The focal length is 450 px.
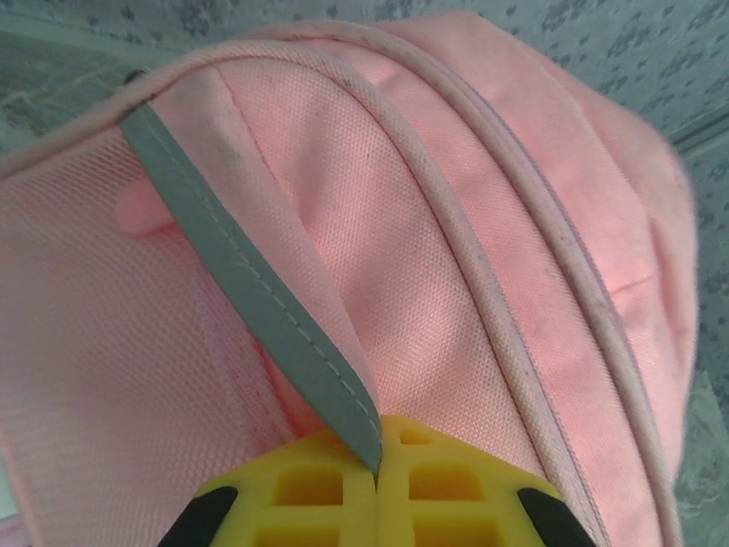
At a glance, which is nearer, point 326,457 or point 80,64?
point 326,457

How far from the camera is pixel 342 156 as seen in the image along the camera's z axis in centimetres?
10.1

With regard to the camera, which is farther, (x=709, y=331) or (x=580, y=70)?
(x=709, y=331)

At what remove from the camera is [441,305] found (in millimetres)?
99

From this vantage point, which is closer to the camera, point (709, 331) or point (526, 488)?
point (526, 488)

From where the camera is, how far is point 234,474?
67 millimetres

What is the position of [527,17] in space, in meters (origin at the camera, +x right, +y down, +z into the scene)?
(0.169, -0.274, 0.473)

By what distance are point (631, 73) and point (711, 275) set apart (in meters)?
0.378

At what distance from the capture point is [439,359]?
0.322 ft

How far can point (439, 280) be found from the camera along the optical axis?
0.100 meters

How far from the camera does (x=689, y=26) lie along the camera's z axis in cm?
52.0

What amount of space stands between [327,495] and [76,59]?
0.459 m

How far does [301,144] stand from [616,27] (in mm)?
562

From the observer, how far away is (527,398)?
0.099 metres

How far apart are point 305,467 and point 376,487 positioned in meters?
0.013

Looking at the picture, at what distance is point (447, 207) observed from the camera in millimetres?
100

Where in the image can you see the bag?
(478,228)

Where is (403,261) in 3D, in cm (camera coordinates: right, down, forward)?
(0.8, -0.3, 10.1)
